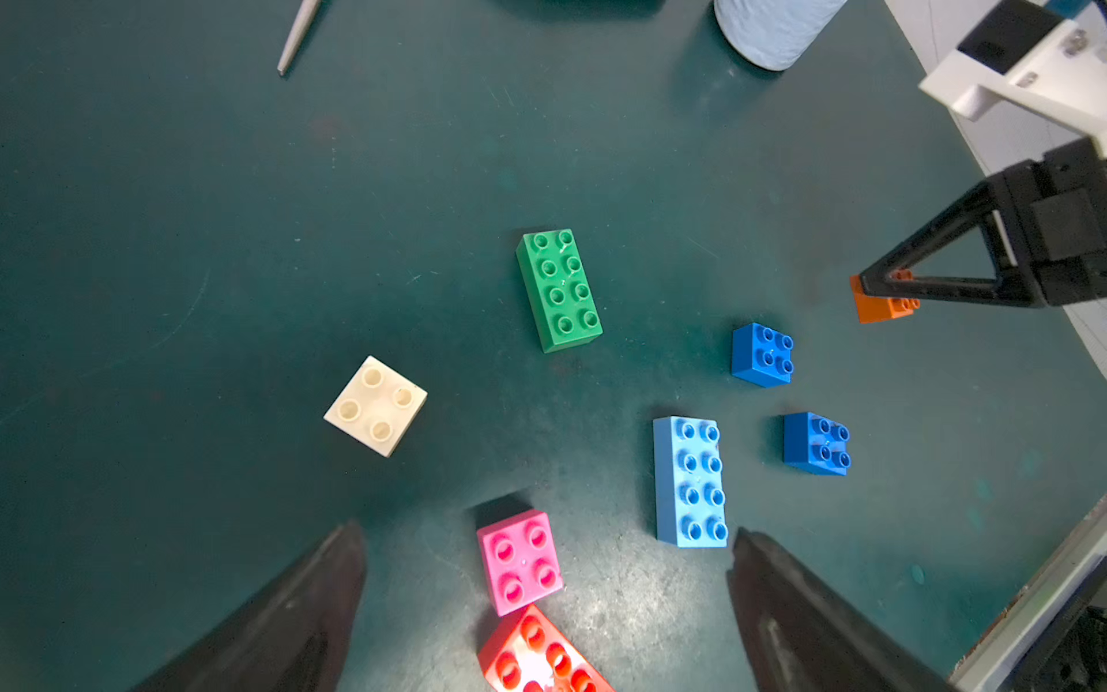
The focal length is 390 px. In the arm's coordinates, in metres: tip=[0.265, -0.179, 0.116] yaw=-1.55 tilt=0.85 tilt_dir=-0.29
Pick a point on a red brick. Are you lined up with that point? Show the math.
Red brick: pixel (539, 659)
Where the gripper would land if lowered straight down: (479, 517)
Offset right in the picture ≈ 0.025 m
Offset up in the picture ≈ -0.052 m
Picture right, in the arm's axes = (cos(yaw), sin(yaw)) = (cos(-1.55), sin(-1.55)) = (0.021, -1.000)
Picture up, in the arm's axes = (-sin(yaw), cos(yaw)) = (1.000, 0.021)
Move = offset right × picture right + offset up × picture up = 0.025 × (0.021, -1.000) + (-0.052) × (1.000, 0.021) = (-0.051, -0.026) m
New position = tip + move = (0.265, -0.179) + (-0.051, -0.026) = (0.214, -0.205) m
Distance to move = √((-0.051)² + (-0.026)²) = 0.057 m
Lined up (within 0.02 m)? 0.057 ≥ 0.02, so no
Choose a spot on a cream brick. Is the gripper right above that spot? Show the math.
Cream brick: pixel (376, 405)
Where the gripper would land if lowered straight down: (479, 517)
Offset right in the picture ≈ -0.052 m
Offset up in the picture ≈ 0.046 m
Picture right, in the arm's axes = (cos(yaw), sin(yaw)) = (cos(-1.55), sin(-1.55)) = (0.021, -1.000)
Picture up, in the arm's axes = (-sin(yaw), cos(yaw)) = (1.000, 0.021)
Move = offset right × picture right + offset up × picture up = -0.052 × (0.021, -1.000) + 0.046 × (1.000, 0.021) = (0.045, 0.053) m
New position = tip + move = (0.265, -0.179) + (0.045, 0.053) = (0.310, -0.126) m
Distance to move = √(0.045² + 0.053²) = 0.070 m
Lined up (within 0.02 m)? 0.070 ≥ 0.02, so no
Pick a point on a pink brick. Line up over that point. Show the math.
Pink brick: pixel (519, 562)
Where the gripper would land if lowered straight down: (479, 517)
Offset right in the picture ≈ 0.016 m
Offset up in the picture ≈ -0.016 m
Picture right, in the arm's axes = (cos(yaw), sin(yaw)) = (cos(-1.55), sin(-1.55)) = (0.021, -1.000)
Picture up, in the arm's axes = (-sin(yaw), cos(yaw)) = (1.000, 0.021)
Move = offset right × picture right + offset up × picture up = 0.016 × (0.021, -1.000) + (-0.016) × (1.000, 0.021) = (-0.016, -0.016) m
New position = tip + move = (0.265, -0.179) + (-0.016, -0.016) = (0.249, -0.195) m
Distance to move = √((-0.016)² + (-0.016)²) = 0.023 m
Lined up to begin with (within 0.02 m)? 0.023 ≥ 0.02, so no
